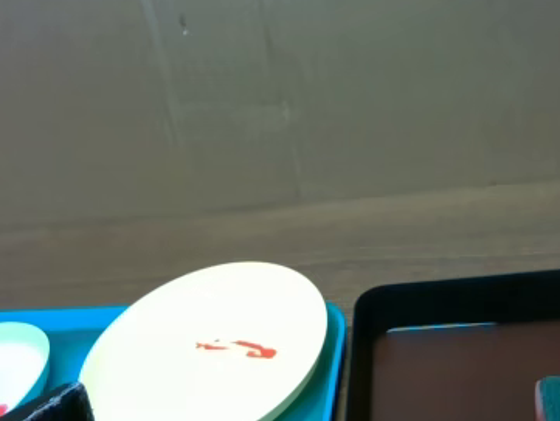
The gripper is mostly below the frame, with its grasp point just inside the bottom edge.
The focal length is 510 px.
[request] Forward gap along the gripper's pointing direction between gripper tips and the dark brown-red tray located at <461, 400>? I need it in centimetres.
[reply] Projected onto the approach axis, the distance from the fingertips to the dark brown-red tray located at <461, 400> comes to 17.1 centimetres.
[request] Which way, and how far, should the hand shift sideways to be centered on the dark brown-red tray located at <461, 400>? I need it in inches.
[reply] To line the gripper up with the dark brown-red tray located at <461, 400>, it needs to move 3.2 inches right.
